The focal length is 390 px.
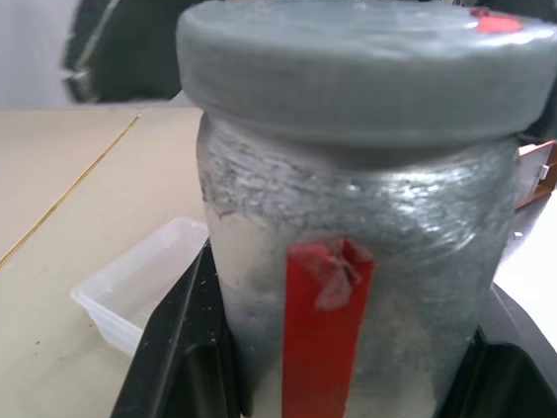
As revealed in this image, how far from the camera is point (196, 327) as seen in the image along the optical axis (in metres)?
0.062

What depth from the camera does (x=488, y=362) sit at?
0.060 meters

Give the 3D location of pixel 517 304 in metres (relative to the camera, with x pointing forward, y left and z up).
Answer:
(0.066, -0.042, -0.017)

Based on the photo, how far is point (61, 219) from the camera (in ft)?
1.245

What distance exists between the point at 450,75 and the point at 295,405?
54mm

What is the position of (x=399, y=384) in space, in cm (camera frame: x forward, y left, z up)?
(5.9, -1.9, -2.7)

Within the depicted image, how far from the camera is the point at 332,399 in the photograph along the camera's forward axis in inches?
2.37

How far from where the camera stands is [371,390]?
0.059 metres

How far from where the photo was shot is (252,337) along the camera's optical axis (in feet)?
0.199

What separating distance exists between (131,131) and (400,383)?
579 mm

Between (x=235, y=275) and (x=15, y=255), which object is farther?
(x=15, y=255)

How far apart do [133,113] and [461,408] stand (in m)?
0.659

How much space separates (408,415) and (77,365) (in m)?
0.237

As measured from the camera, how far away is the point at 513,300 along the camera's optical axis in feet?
0.218

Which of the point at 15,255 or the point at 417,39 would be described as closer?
the point at 417,39

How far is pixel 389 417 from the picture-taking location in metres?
0.063
